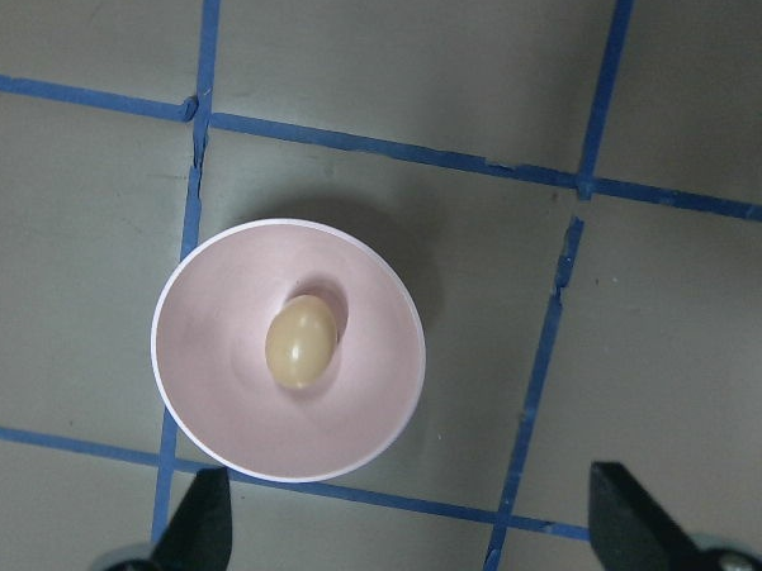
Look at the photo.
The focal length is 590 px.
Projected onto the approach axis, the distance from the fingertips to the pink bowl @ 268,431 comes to 7.6 inches.
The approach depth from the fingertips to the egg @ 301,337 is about 7.4 inches.
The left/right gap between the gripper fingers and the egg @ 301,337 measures 1.9 inches to the left.
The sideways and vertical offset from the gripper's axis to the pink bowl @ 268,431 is 2.8 inches to the left and 2.5 inches down.
